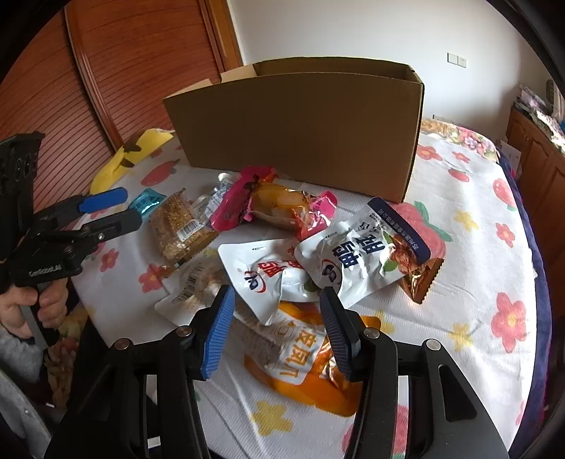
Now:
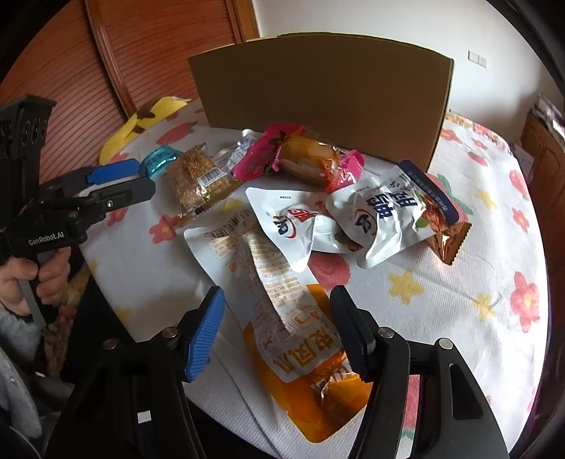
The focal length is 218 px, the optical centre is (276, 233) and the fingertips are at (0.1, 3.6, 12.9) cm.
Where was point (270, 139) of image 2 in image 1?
[244, 183]
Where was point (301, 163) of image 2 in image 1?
[271, 213]
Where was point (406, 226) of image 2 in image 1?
[373, 271]
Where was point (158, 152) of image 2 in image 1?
[141, 197]
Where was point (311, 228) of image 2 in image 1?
[279, 283]
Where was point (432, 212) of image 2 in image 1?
[401, 252]
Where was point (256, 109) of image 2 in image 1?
[231, 150]
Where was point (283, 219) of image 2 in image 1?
[253, 274]
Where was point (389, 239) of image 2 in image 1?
[356, 285]
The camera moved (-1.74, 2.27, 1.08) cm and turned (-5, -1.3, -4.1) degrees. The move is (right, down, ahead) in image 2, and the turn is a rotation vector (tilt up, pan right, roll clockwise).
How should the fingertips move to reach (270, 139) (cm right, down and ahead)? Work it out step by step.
Same point in image 1: (244, 183)
Lens distortion: too large to triangulate
Depth by eye ≈ 20.9 cm
Right of the camera ≈ -0.6 cm
Down from the camera ≈ -9.7 cm
Offset = (right, down, depth) - fingertips = (-0.6, -9.7, 20.9) - (0.1, 3.6, 12.9) = (-0.7, -13.3, 8.0) cm
Is that point where the fingertips would close? no
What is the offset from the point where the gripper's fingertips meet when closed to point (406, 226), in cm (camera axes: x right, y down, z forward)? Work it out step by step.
Same point in image 1: (373, 271)
Lens distortion: too large to triangulate
Depth by eye ≈ 12.2 cm
Right of the camera ≈ 8.3 cm
Down from the camera ≈ -0.5 cm
Offset = (right, down, depth) - fingertips = (8.3, -0.5, 12.2) - (0.1, 3.6, 12.9) = (8.2, -4.1, -0.7) cm
Is that point where the fingertips would close? no
